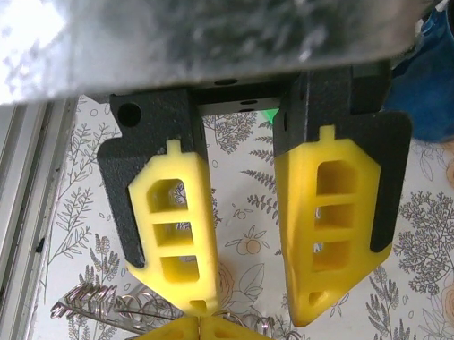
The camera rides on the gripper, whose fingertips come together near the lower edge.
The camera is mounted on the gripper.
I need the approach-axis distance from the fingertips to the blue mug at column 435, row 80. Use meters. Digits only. 0.184
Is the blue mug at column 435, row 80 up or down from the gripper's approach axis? up
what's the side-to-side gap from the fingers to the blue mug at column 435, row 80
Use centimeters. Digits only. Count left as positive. -16.9
